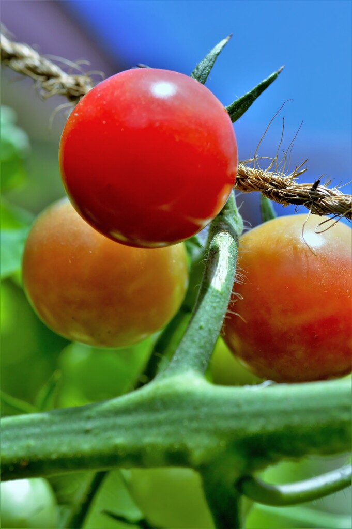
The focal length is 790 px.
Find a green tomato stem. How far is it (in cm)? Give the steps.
Pixel: (211, 294)
Endpoints: (189, 371), (233, 195)
Size in the image = √((233 - 189)² + (371 - 195)²) = 181 px
True size ≈ 2.4 cm
Distance = focal length · true size / size in the image = 790 · 2.4 / 181 = 10.5 cm
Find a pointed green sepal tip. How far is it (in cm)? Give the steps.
Pixel: (249, 97)
Endpoints: (229, 115), (284, 66)
Size in the image = √((284 - 229)² + (115 - 66)²) = 74 px
True size ≈ 1.1 cm
Distance = focal length · true size / size in the image = 790 · 1.1 / 74 = 11.7 cm
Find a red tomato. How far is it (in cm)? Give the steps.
Pixel: (148, 157)
Endpoints: (115, 239), (181, 74)
Size in the image = √((181 - 115)² + (239 - 74)²) = 178 px
True size ≈ 2.4 cm
Distance = focal length · true size / size in the image = 790 · 2.4 / 178 = 10.7 cm
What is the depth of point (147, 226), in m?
0.112
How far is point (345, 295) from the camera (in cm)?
12.2
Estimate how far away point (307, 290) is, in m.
0.121
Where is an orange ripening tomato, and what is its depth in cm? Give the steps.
Pixel: (99, 281)
Endpoints: (24, 252), (177, 309)
Size in the image = √((177 - 24)² + (309 - 252)²) = 163 px
True size ≈ 2.8 cm
Distance = focal length · true size / size in the image = 790 · 2.8 / 163 = 13.6 cm
